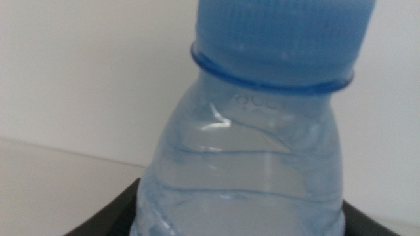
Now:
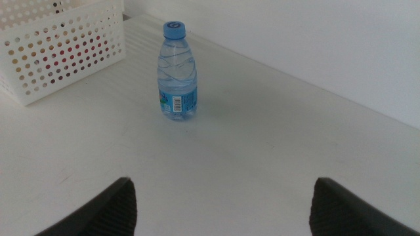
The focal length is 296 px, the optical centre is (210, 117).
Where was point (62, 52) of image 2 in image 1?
out of view
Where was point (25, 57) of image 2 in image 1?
out of view
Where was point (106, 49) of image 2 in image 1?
out of view
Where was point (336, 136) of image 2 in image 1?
out of view
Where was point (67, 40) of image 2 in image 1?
out of view
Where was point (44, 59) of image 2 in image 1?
out of view
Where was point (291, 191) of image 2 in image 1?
out of view
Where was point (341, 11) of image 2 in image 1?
[187, 68]
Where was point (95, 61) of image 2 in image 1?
out of view
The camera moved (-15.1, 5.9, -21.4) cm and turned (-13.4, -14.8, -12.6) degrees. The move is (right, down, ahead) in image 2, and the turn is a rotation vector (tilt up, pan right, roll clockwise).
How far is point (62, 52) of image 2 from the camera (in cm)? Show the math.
Match in image 1: out of view, so can't triangulate
Depth: about 53.0 cm
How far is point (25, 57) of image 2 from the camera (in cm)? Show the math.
Match in image 1: out of view, so can't triangulate
Depth: about 48.5 cm
